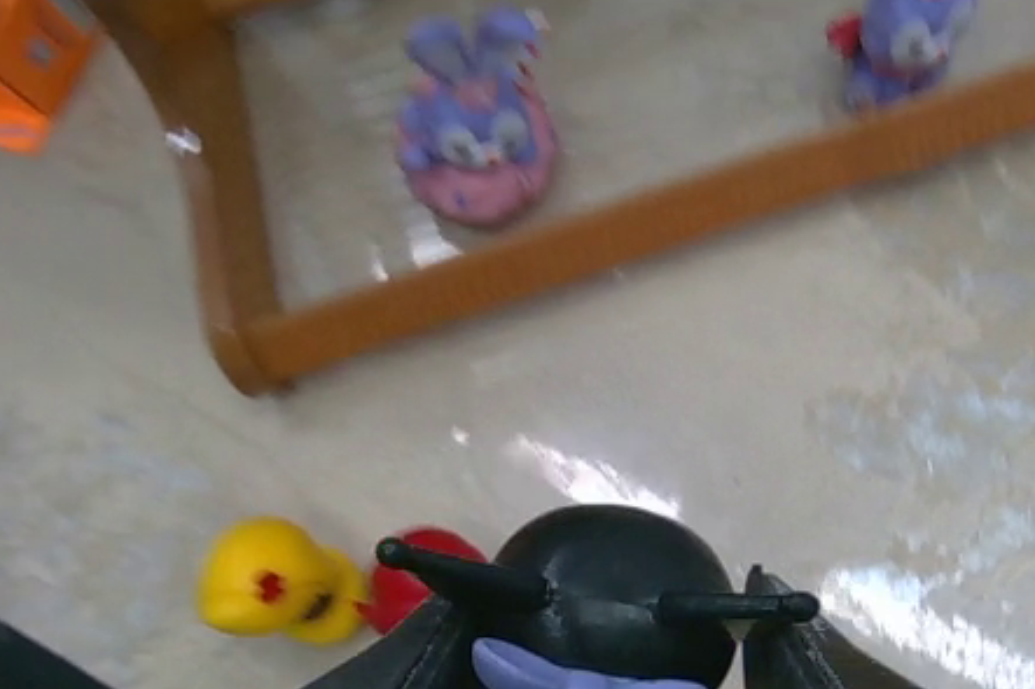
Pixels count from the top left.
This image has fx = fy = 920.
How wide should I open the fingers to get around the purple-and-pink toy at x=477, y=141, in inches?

Approximately 2.0 inches.

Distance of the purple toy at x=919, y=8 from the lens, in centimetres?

Approximately 27.7 centimetres.

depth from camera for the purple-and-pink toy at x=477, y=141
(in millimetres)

Approximately 294 millimetres.

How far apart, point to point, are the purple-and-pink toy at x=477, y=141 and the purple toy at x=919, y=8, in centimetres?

Approximately 14.2 centimetres.

